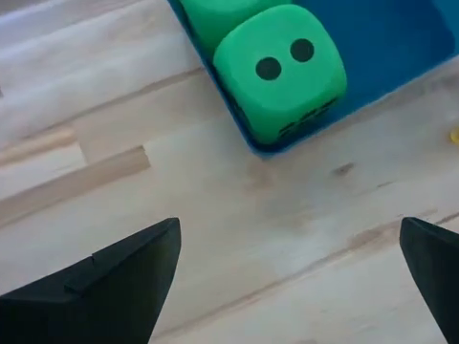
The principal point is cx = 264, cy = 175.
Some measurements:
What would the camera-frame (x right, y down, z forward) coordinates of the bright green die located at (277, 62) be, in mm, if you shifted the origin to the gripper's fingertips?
(-1, -97, 105)
